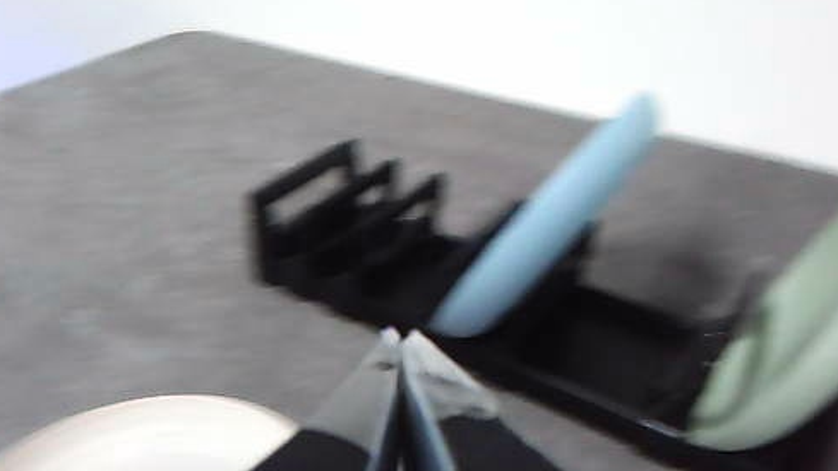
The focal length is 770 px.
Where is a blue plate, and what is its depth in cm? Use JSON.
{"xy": [544, 230], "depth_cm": 40.6}
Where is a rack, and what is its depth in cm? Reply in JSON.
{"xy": [357, 237], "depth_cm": 53.2}
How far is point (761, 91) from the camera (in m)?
0.74
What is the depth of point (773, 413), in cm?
36.8
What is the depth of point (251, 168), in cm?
75.2
